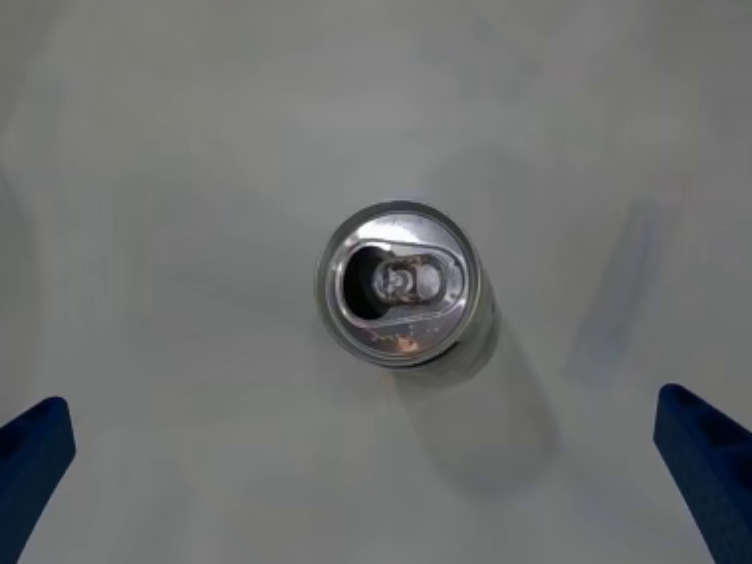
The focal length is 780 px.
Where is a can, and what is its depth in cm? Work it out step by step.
Location: (395, 284)
Edges: (392, 370), (427, 207)
Size in pixels = sqrt((427 - 392)^2 + (370 - 207)^2) = 167 px
Real size ≈ 5.1 cm
Distance = focal length * real size / size in pixels = 780 * 5.1 / 167 = 23.8 cm
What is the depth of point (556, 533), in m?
0.304
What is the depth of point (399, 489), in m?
0.321
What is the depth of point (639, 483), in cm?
30.3
